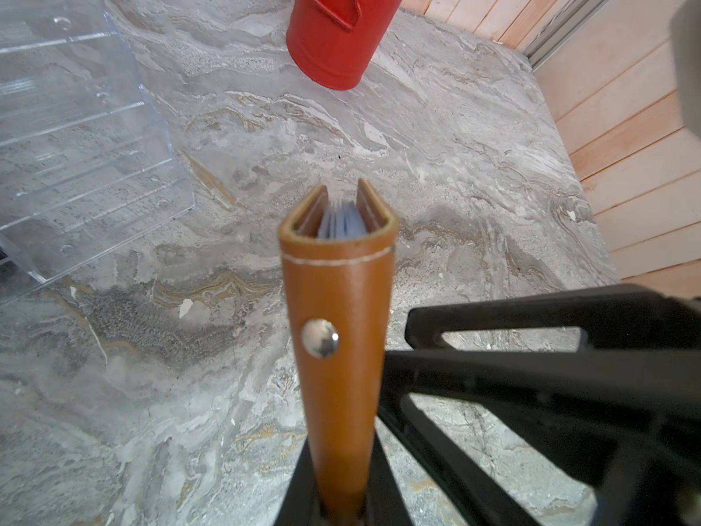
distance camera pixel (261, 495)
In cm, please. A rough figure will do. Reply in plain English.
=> Looks like 19 cm.
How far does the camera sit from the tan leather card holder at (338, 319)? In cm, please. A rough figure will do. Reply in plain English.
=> Around 5 cm.
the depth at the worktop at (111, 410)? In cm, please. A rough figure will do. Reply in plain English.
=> I'd say 17 cm.
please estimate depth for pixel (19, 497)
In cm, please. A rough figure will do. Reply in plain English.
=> 14 cm from the camera.
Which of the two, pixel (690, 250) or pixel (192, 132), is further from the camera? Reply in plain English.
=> That would be pixel (690, 250).
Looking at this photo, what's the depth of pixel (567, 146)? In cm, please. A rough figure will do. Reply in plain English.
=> I'd say 60 cm.
